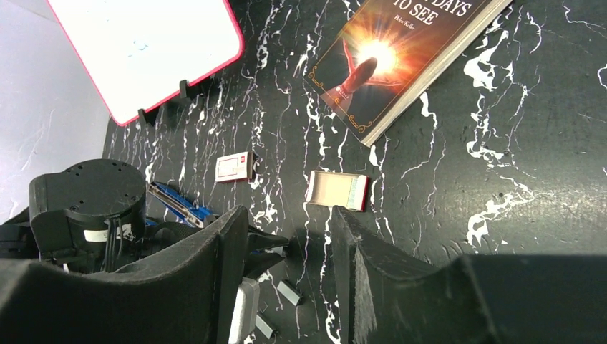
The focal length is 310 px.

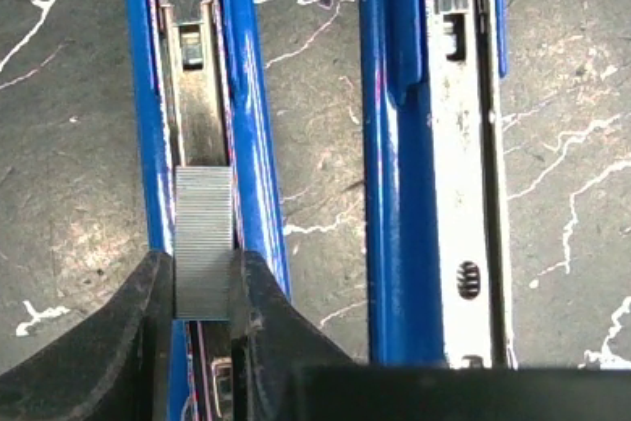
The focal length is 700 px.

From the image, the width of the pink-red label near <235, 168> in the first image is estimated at 1.7 inches.
